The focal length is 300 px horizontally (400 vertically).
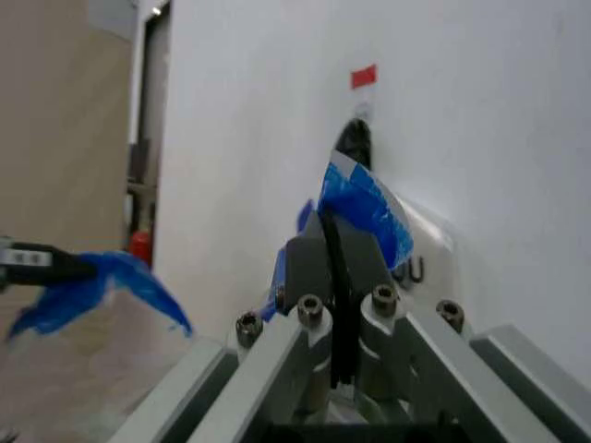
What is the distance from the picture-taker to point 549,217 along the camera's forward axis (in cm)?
35.5

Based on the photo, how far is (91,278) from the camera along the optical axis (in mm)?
273

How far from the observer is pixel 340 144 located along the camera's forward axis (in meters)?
0.515

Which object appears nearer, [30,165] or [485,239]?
[485,239]

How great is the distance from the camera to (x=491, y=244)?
39.2 cm

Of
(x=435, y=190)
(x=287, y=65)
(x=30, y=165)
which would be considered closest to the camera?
(x=435, y=190)

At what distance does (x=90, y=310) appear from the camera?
0.268 metres

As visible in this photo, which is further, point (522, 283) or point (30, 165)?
point (30, 165)

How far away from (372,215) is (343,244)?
0.035m

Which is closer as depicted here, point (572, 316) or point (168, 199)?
point (572, 316)

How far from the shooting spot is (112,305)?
27.6 cm

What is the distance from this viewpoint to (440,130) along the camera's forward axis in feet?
1.452

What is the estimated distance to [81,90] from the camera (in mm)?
1803

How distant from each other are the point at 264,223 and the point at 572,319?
20.39 inches

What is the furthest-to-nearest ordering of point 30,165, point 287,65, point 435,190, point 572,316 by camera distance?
point 30,165
point 287,65
point 435,190
point 572,316

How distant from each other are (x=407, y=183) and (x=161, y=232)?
2.705 ft

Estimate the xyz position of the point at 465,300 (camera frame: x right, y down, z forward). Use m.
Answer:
(0.236, 0.077, 0.407)

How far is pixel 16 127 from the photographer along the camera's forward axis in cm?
160.0

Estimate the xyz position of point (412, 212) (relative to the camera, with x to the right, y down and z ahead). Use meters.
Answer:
(0.177, -0.014, 0.445)

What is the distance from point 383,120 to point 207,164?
523 millimetres

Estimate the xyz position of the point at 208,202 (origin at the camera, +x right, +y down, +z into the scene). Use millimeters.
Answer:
(-235, -47, 831)

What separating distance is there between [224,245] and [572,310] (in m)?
0.656

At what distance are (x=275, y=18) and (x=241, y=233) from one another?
38.8 centimetres
